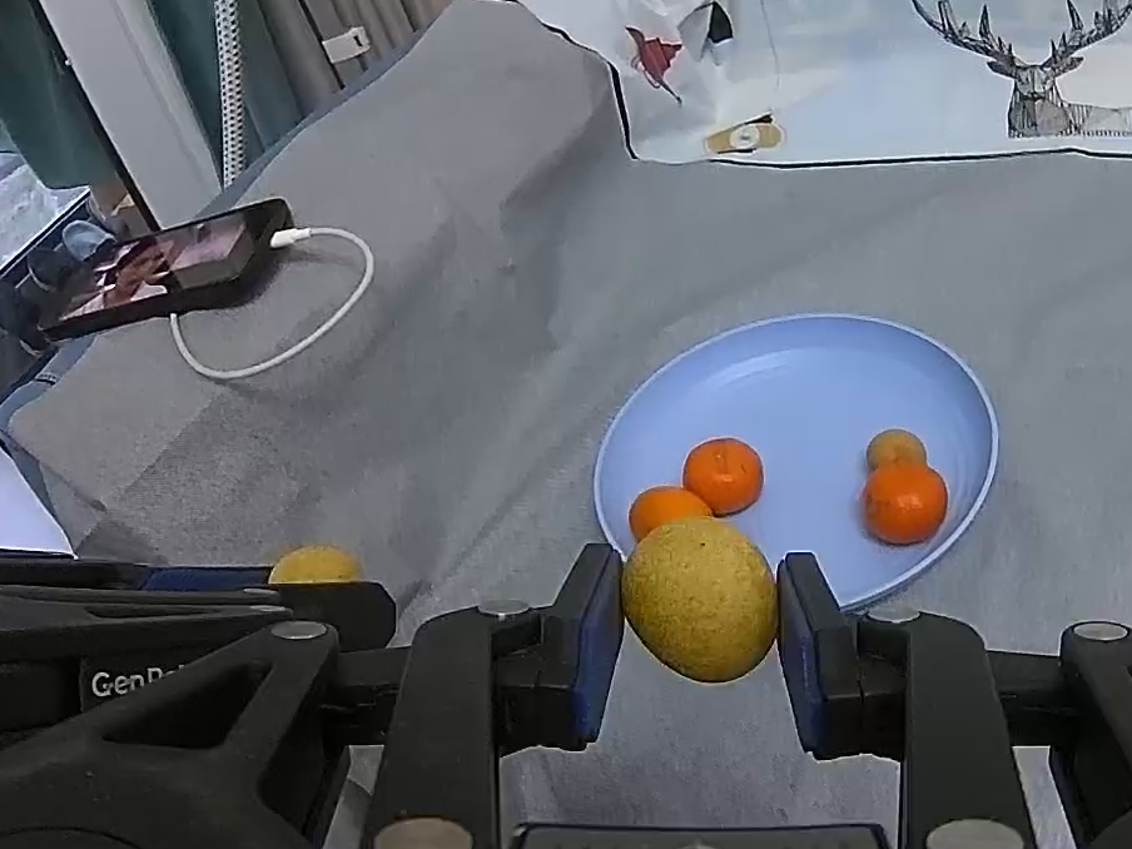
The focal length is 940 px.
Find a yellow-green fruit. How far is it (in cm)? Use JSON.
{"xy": [699, 599], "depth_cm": 12.8}
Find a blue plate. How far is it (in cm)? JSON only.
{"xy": [804, 385], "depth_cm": 50.2}
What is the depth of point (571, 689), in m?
0.094
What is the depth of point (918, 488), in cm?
40.2
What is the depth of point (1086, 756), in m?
0.079
